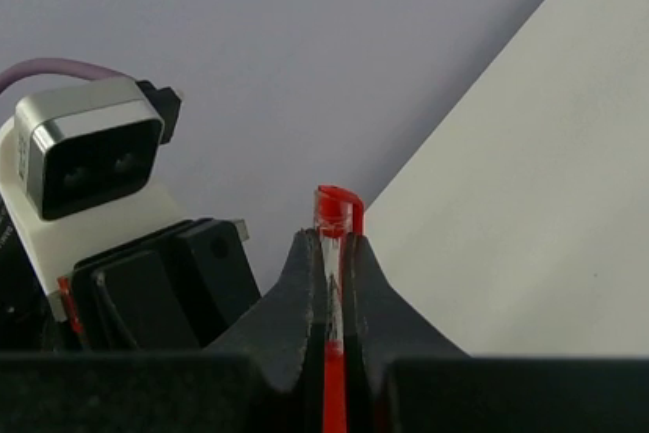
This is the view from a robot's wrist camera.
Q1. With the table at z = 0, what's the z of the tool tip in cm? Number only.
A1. 31.5

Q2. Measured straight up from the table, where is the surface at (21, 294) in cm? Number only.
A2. 32.8

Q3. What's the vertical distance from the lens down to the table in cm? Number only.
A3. 39.8

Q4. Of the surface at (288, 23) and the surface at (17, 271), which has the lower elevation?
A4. surface at (288, 23)

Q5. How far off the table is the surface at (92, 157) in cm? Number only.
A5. 35.5

